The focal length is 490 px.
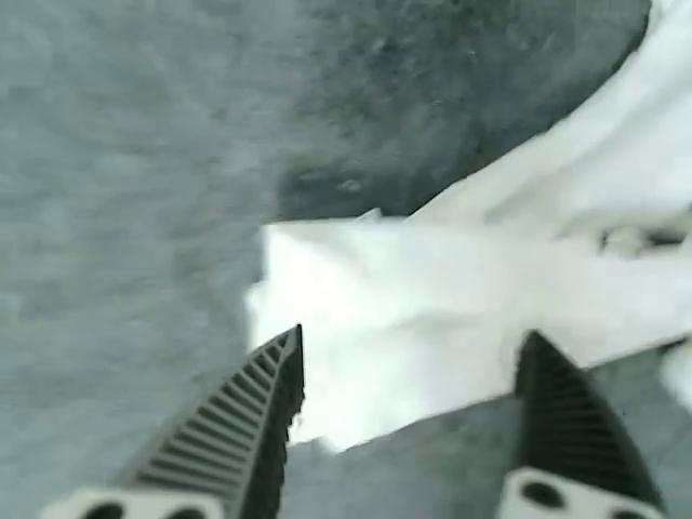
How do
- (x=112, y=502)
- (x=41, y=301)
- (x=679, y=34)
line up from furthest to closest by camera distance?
(x=41, y=301) → (x=679, y=34) → (x=112, y=502)

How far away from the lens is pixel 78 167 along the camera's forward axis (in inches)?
8.17

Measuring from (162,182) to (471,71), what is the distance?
0.445 feet

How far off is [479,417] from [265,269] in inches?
4.83

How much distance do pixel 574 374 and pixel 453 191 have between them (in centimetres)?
10.7

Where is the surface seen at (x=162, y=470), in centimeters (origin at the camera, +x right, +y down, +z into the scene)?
(-3.0, 3.4, 8.0)

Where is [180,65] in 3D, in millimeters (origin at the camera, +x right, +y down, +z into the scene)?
(-66, -79, 198)

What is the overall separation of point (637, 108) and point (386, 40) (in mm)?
101

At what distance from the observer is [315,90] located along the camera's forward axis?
199mm

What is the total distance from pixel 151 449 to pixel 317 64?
160 mm

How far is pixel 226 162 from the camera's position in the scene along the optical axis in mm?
206

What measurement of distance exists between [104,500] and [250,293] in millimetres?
148

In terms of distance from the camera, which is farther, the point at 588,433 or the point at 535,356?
the point at 535,356

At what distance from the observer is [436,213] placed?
203 millimetres

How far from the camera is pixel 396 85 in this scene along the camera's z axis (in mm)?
198

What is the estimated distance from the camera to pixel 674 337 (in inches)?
8.50

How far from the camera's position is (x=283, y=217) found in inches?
8.30

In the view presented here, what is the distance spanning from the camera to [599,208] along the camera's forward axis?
196 mm

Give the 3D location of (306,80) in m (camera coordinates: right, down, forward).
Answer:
(-0.015, -0.073, 0.198)

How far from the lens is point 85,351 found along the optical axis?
0.227 meters

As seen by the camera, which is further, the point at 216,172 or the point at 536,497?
the point at 216,172

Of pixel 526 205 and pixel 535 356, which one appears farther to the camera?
pixel 526 205

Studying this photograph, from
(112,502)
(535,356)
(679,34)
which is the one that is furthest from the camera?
(679,34)
